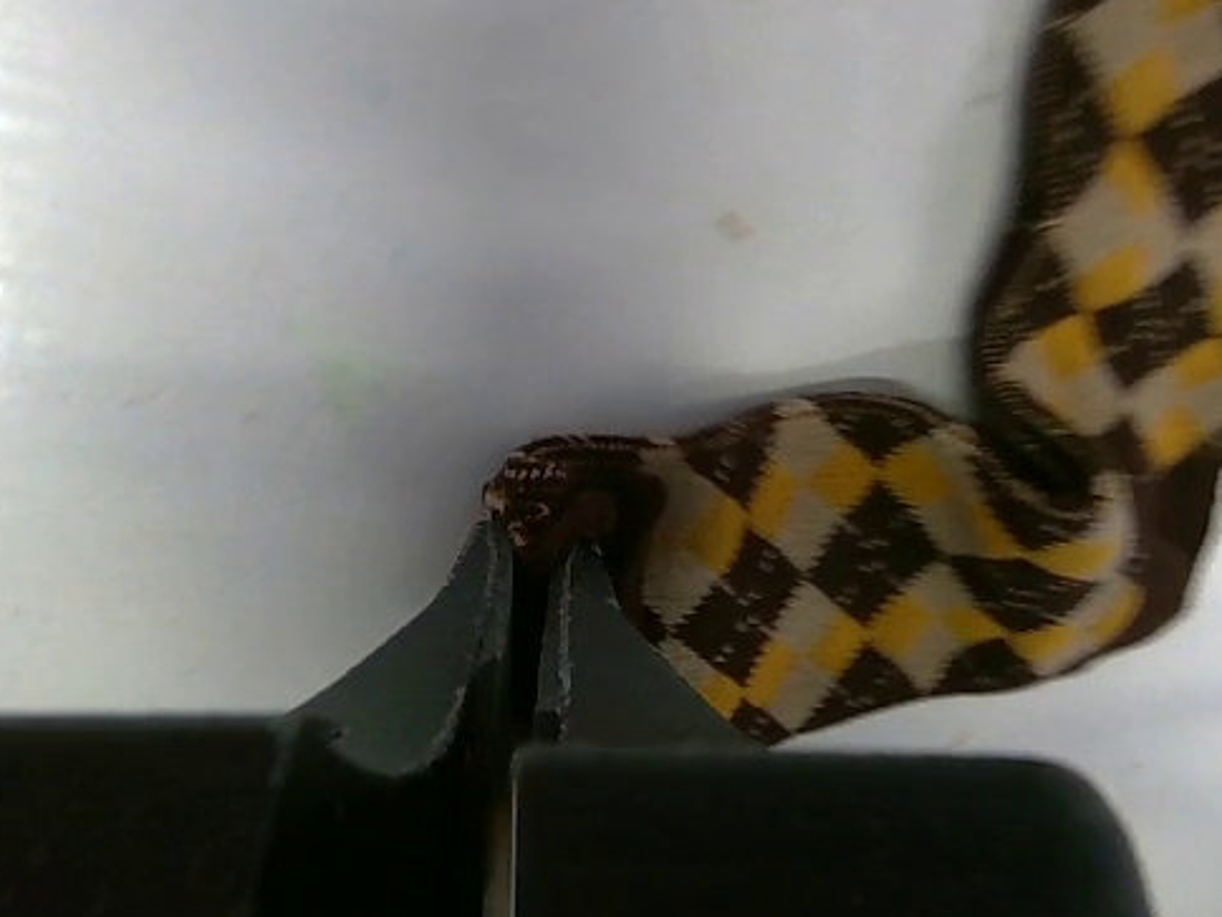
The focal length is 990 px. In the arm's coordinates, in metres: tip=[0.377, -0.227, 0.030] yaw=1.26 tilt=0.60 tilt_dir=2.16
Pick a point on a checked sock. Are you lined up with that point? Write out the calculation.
Checked sock: pixel (892, 551)
Where the gripper would land if lowered straight down: (507, 496)
Error right in the picture ≈ 0.067 m
Error up in the picture ≈ -0.017 m
Picture right, in the arm's axes = (cos(yaw), sin(yaw)) = (cos(1.26), sin(1.26)) = (0.306, 0.952)
Picture up, in the arm's axes = (-sin(yaw), cos(yaw)) = (-0.952, 0.306)
Move = error right * picture right + error up * picture up = 0.067 * (0.306, 0.952) + (-0.017) * (-0.952, 0.306) = (0.037, 0.059) m
Target = tip + move = (0.377, -0.227) + (0.037, 0.059) = (0.414, -0.168) m
Length of the move = sqrt(0.037^2 + 0.059^2) = 0.070 m
Lined up (within 0.02 m)? 0.070 >= 0.02, so no
